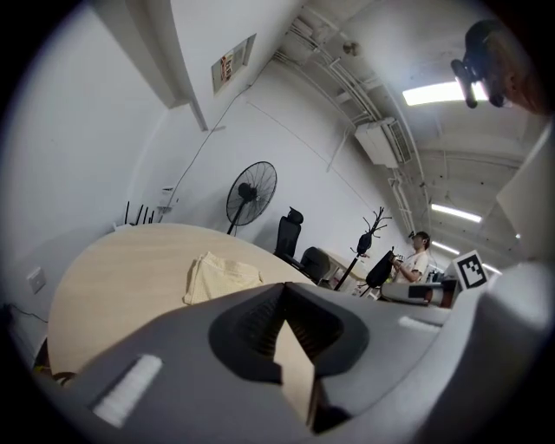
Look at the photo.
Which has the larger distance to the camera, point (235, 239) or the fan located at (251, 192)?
the fan located at (251, 192)
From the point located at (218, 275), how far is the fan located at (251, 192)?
1.13 m
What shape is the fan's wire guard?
Round
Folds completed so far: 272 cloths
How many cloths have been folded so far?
272 cloths
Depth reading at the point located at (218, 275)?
0.38 m
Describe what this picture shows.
A fisheye view from a gripper shows a white-walled room with a cloth on a wooden table, a black fan, office chairs, a coat stand and a person in the background.
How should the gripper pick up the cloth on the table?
Pinch a raised fold of the fabric gently and lift it slowly so it doesn't drag or snag.
